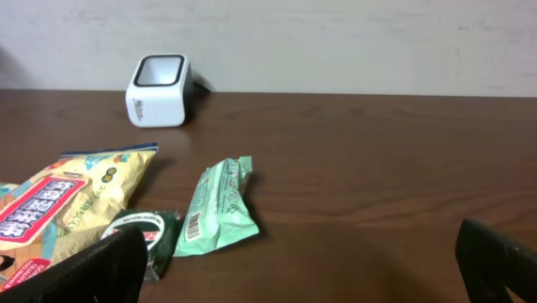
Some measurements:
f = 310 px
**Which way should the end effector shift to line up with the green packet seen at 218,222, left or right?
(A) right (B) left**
B

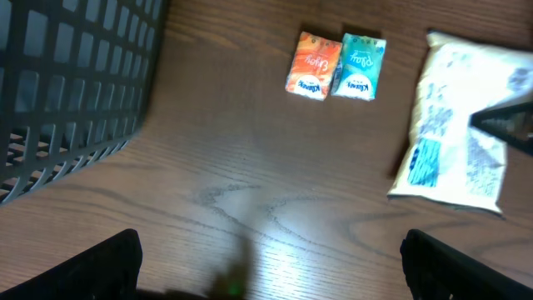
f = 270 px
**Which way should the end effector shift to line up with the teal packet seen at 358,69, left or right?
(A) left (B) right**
B

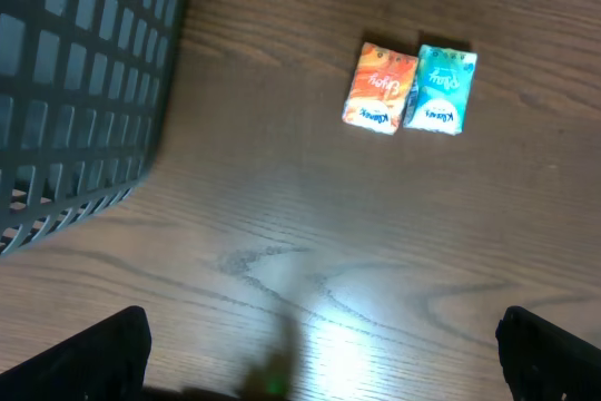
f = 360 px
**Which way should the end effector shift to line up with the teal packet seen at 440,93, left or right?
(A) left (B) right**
B

